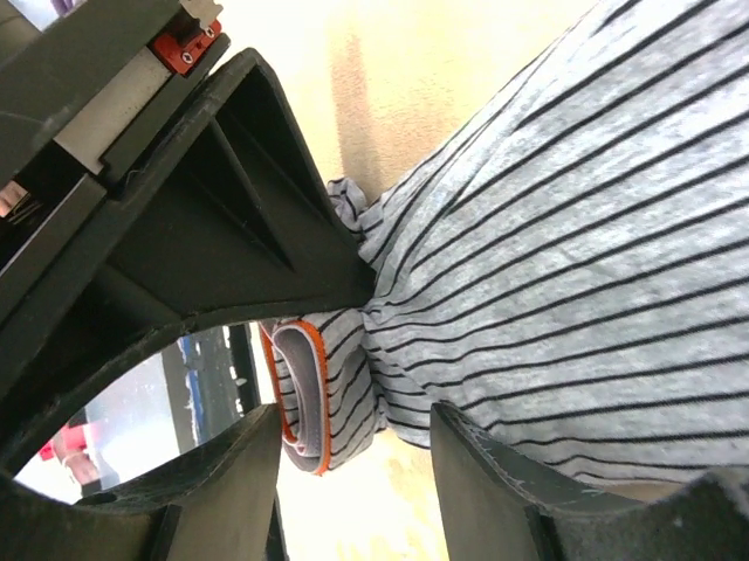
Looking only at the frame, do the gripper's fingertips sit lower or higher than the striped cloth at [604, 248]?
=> Lower.
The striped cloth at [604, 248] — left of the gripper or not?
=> Nope.
